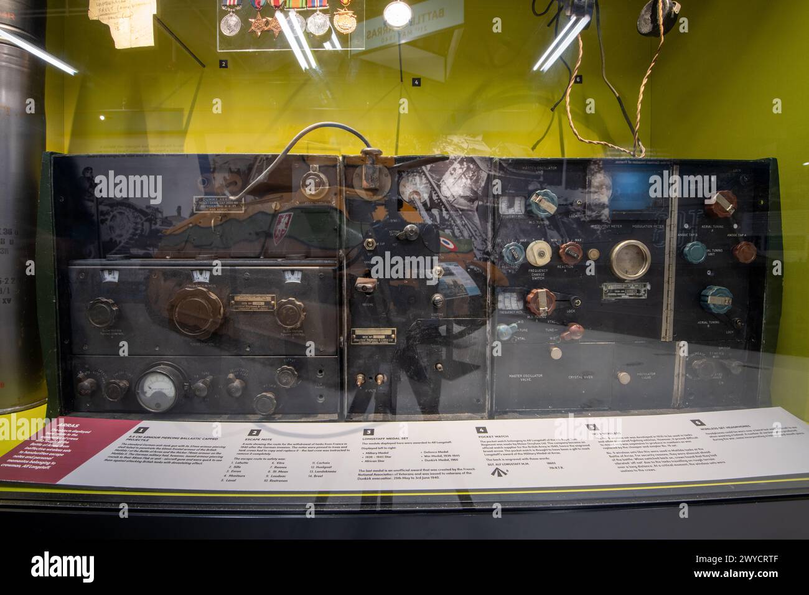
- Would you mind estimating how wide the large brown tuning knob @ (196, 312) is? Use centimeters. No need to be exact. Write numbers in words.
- seven centimetres
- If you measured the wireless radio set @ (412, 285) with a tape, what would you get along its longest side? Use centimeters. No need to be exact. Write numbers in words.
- one hundred centimetres
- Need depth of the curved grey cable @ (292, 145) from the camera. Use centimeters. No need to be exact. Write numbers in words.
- fifty-two centimetres
